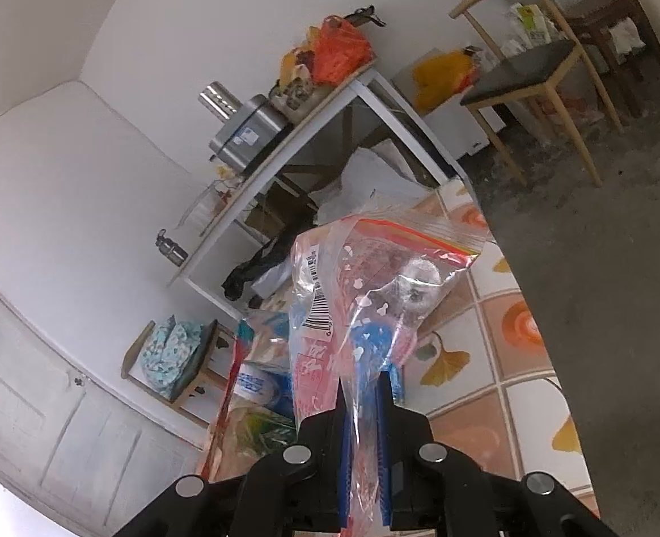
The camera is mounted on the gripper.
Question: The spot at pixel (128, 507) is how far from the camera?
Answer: Around 1.31 metres

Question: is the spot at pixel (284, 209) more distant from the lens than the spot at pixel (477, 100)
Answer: Yep

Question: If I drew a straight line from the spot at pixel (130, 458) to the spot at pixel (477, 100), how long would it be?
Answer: Around 2.32 metres

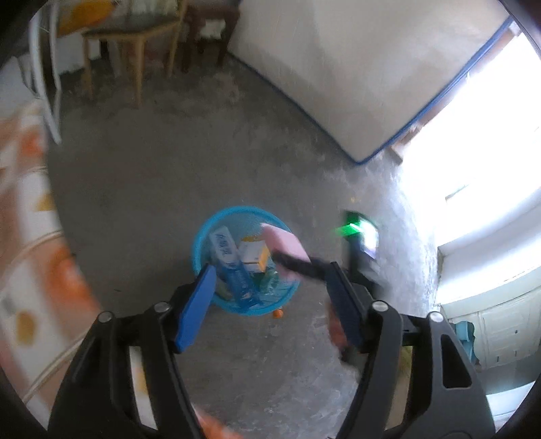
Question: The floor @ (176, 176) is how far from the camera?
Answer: Around 0.68 metres

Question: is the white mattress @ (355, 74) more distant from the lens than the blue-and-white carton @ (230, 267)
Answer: Yep

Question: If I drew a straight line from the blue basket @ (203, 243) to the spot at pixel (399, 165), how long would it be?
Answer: Around 1.63 metres

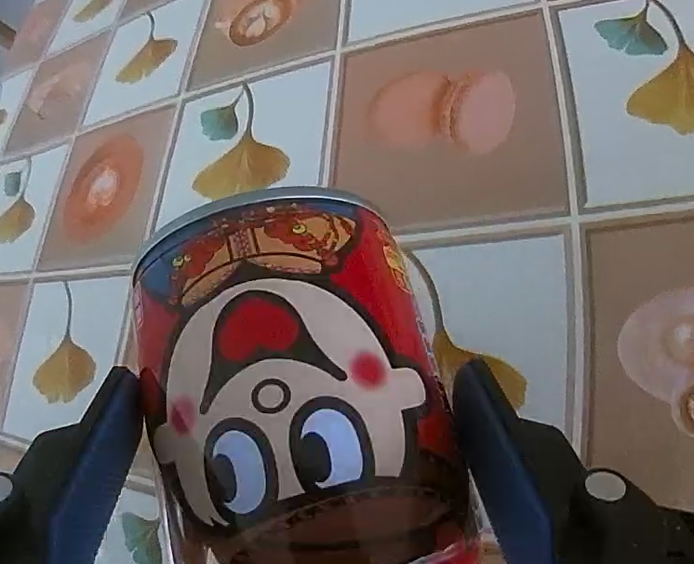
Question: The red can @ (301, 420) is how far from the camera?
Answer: Around 0.09 metres

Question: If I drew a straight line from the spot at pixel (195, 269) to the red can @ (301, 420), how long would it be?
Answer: Around 0.03 metres

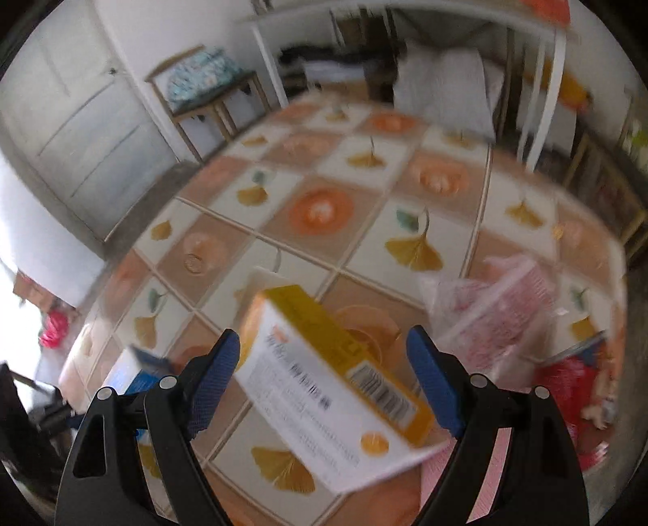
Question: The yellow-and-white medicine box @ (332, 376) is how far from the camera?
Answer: Around 0.10 metres

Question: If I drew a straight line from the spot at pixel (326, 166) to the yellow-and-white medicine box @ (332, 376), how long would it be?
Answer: Around 0.24 metres

